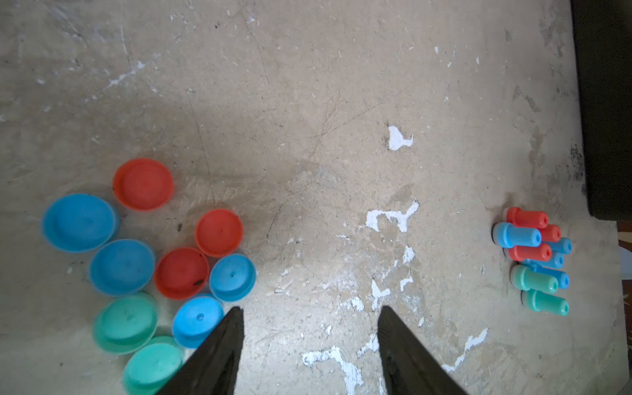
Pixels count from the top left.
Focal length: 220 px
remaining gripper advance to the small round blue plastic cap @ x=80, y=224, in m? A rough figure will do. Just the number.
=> 0.03
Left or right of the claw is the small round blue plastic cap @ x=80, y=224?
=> left
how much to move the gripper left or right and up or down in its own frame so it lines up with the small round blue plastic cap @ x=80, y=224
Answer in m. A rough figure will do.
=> 0.11 left / 0.03 up
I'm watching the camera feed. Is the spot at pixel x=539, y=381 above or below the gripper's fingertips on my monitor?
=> below
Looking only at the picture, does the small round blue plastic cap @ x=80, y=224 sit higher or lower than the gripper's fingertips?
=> higher
